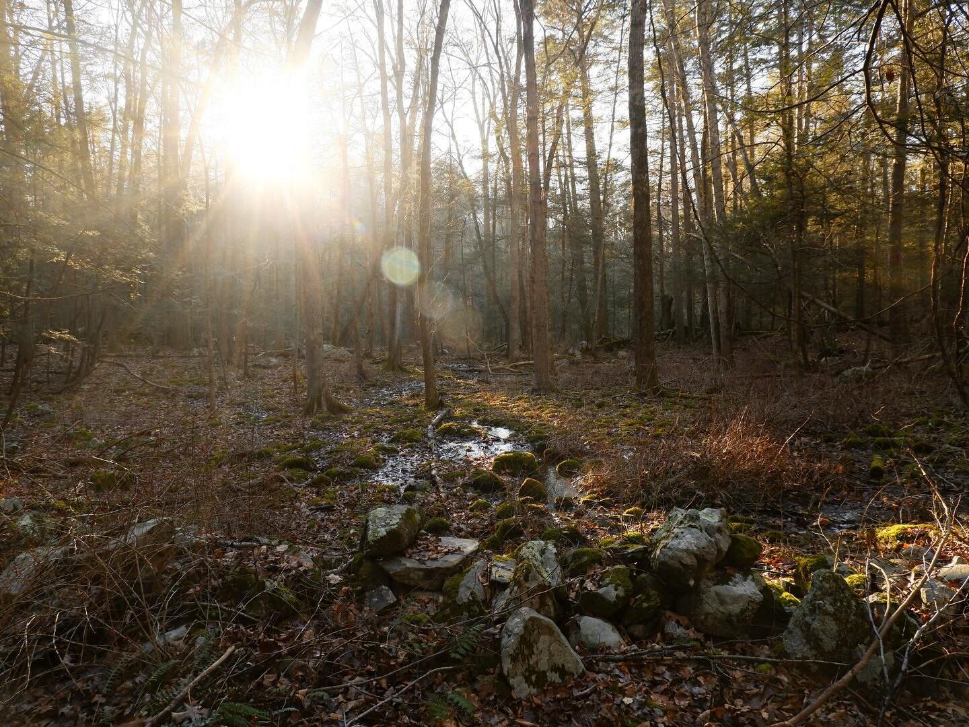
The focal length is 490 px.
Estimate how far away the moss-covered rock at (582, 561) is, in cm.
388.1
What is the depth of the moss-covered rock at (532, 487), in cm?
569.9
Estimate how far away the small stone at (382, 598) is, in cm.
377.5
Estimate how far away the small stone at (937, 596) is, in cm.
291.0
